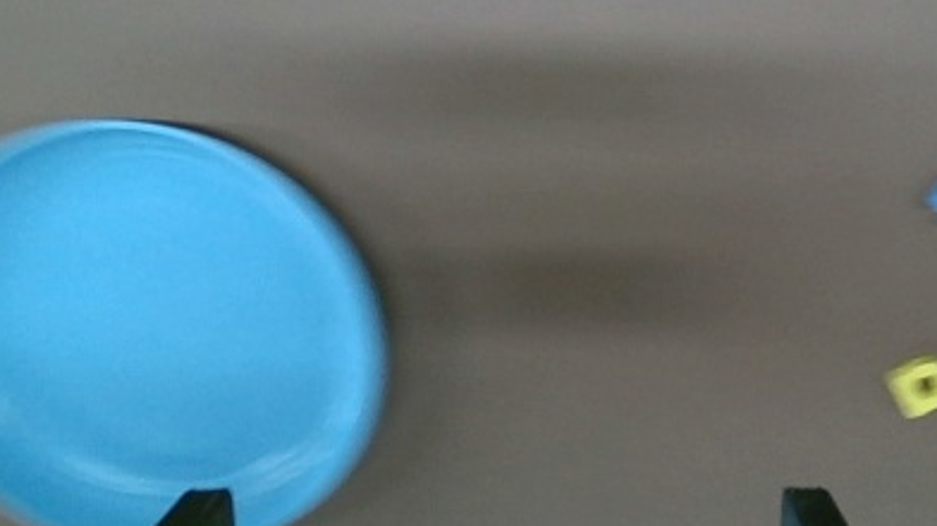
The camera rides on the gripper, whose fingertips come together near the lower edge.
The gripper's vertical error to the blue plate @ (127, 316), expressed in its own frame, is 28 millimeters down.
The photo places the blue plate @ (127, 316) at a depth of 402 millimeters.
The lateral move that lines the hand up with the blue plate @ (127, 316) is 183 millimeters left.
